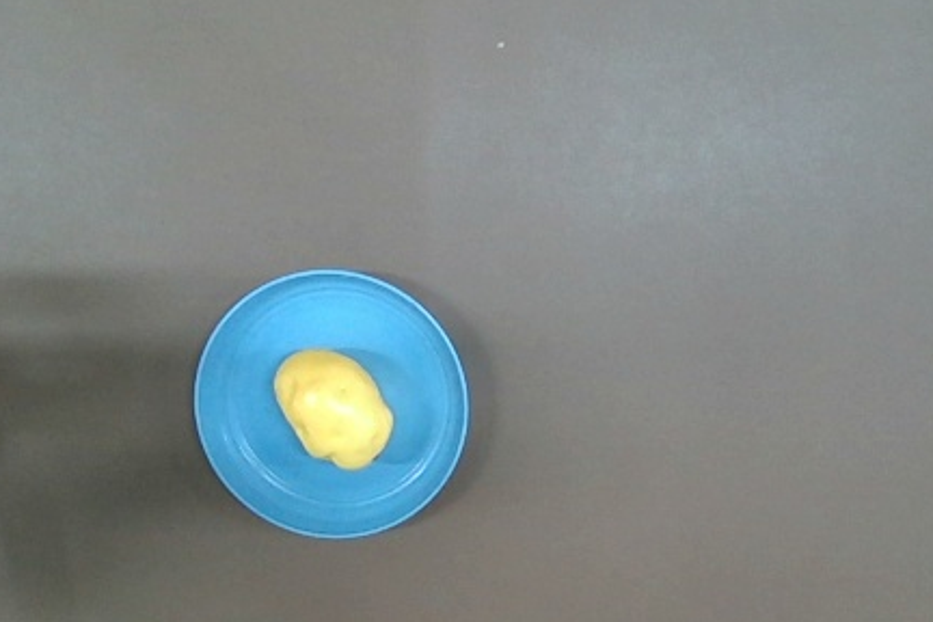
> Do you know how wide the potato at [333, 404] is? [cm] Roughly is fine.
6 centimeters
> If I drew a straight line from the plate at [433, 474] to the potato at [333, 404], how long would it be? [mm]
94 millimeters
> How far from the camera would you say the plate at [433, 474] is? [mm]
617 millimeters
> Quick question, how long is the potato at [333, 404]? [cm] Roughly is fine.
9 centimeters
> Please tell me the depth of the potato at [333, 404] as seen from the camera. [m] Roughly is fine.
0.57 meters
